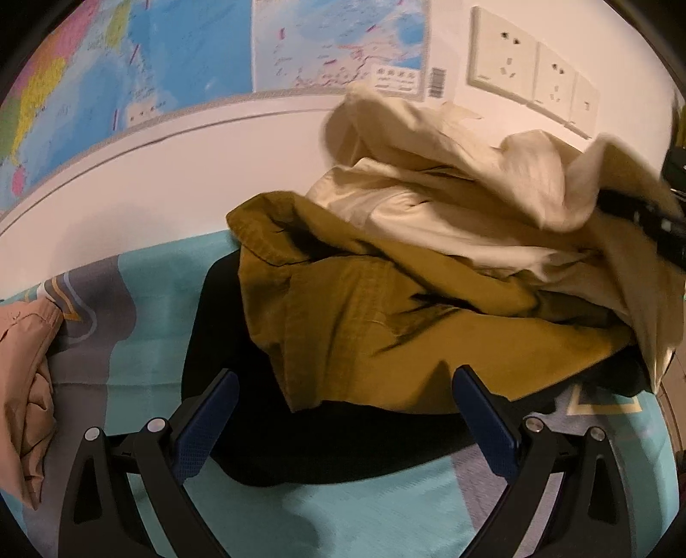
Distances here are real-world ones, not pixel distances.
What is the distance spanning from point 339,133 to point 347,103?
0.03 m

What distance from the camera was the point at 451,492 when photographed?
0.12 meters

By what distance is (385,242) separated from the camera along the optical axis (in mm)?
144

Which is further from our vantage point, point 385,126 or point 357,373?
point 385,126

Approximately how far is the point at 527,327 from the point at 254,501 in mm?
206

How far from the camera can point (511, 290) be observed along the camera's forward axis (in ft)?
0.48

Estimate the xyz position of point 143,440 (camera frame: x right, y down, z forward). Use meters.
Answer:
(-0.060, 0.043, 0.052)

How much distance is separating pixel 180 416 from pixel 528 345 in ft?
0.58

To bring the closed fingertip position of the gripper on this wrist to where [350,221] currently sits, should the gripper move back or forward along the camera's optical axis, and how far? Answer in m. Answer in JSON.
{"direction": "forward", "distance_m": 0.047}

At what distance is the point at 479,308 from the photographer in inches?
5.60

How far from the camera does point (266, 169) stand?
205mm

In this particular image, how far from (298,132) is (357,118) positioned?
0.05 meters

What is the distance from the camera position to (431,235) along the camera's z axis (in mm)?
153

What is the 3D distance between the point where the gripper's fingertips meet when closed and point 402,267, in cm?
5.9

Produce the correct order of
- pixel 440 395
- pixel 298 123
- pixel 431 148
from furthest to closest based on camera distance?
pixel 298 123 > pixel 431 148 > pixel 440 395

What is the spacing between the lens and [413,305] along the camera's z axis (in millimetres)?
143

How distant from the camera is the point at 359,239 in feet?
0.47

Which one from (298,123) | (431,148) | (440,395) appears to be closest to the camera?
(440,395)

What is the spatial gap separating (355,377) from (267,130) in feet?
0.65

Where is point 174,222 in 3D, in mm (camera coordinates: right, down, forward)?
(-167, -70, 213)

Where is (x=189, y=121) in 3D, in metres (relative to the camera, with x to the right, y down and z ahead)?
(-0.130, -0.144, 0.156)

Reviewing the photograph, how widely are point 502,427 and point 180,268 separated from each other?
247mm

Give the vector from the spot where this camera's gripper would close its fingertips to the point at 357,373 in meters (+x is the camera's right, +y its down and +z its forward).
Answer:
(0.006, 0.002, -0.011)

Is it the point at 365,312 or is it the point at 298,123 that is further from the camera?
the point at 298,123

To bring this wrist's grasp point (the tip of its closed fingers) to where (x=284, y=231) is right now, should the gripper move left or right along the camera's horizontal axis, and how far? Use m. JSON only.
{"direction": "left", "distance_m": 0.043}

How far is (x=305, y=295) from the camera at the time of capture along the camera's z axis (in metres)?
0.14

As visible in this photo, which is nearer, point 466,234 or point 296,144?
point 466,234
